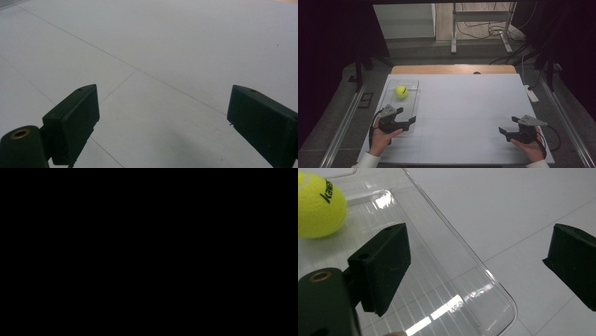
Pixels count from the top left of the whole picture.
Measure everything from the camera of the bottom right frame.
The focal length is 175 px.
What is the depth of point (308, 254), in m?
0.189
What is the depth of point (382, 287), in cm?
7.4
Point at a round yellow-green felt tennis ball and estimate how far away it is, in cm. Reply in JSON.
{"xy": [316, 207], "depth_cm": 17.0}
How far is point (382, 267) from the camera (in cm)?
7.3
